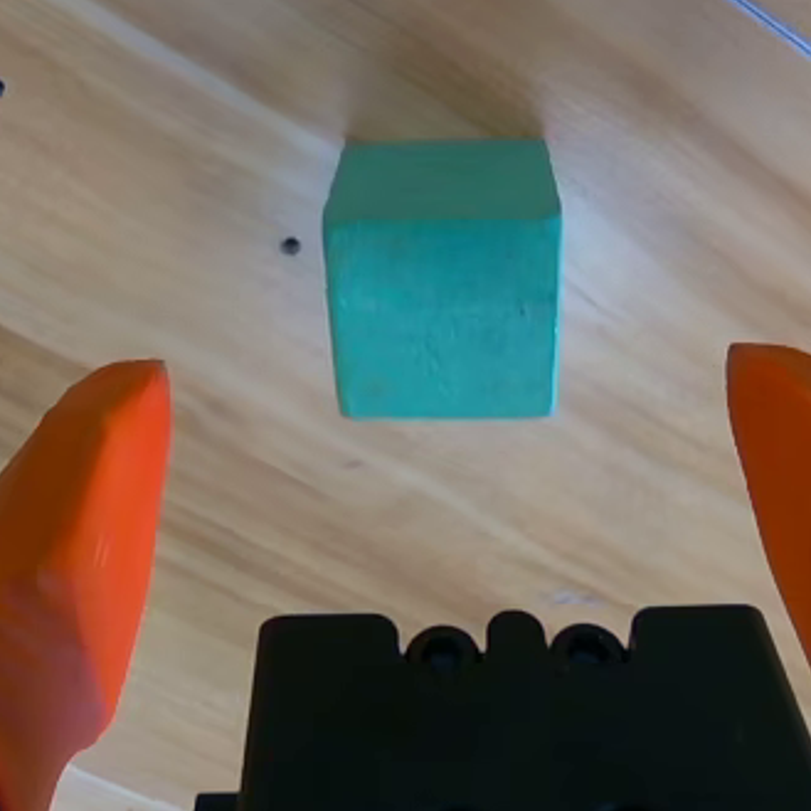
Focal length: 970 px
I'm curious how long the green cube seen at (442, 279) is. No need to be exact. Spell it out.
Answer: Five centimetres.
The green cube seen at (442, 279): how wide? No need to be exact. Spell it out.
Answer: Four centimetres.
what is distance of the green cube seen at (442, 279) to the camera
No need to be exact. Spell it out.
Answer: Sixteen centimetres.
